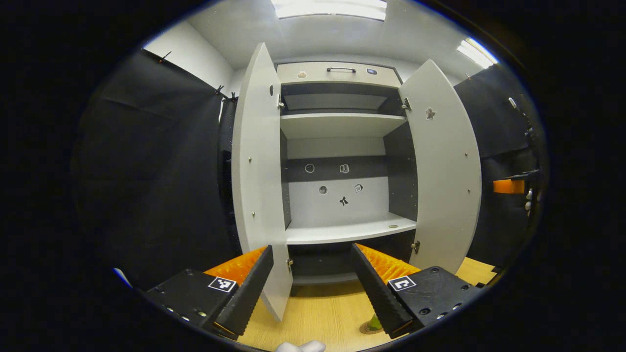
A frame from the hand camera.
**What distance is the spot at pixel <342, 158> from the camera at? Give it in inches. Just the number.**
28.1

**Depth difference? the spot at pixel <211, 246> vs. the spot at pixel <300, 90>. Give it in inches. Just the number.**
9.2

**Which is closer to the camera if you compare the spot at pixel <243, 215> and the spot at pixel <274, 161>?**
spot at pixel <243, 215>

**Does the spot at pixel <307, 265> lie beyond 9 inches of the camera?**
yes

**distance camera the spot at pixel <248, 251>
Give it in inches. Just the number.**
7.3

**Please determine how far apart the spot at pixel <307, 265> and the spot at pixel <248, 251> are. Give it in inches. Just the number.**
18.2

